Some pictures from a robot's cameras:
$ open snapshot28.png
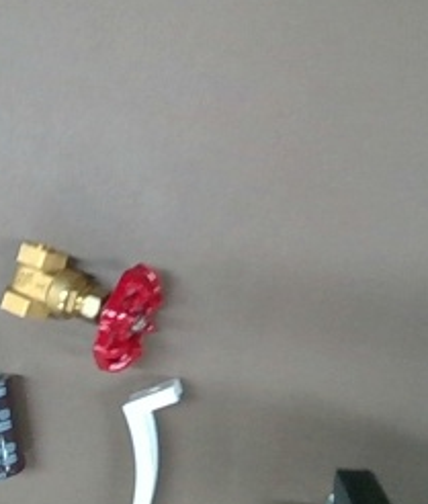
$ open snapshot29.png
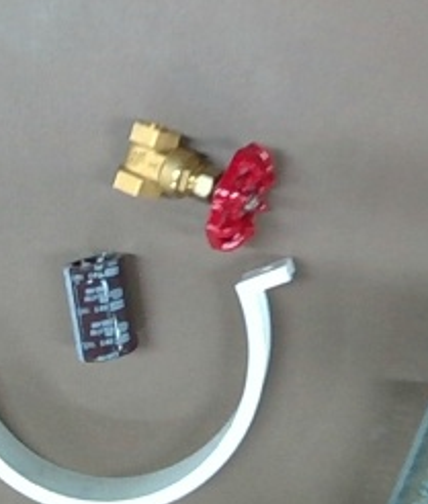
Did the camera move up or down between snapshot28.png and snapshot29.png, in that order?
down
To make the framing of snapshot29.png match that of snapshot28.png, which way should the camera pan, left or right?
right
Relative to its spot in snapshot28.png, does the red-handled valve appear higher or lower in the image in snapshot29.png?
higher
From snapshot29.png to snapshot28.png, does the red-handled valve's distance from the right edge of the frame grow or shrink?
grow
